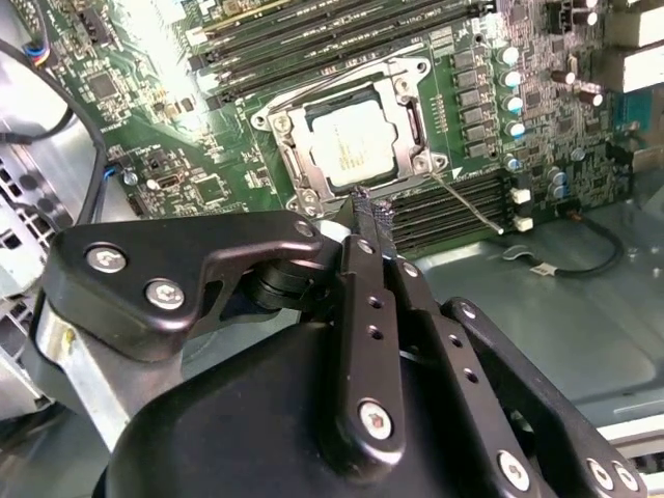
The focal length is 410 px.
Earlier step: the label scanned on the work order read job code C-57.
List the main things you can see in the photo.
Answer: A green circuit board with a processor in a metal socket frame, black memory slots, cables, a metal case and a black gripper are in view.
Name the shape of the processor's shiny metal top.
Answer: Roughly square
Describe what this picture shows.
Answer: A black robotic gripper reaches over a green motherboard inside a metal case, with its fingertips near the processor socket.
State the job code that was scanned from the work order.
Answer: The job code scanned from the work order was C-57.
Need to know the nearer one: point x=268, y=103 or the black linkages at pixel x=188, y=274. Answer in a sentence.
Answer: The closer one is the black linkages at pixel x=188, y=274.
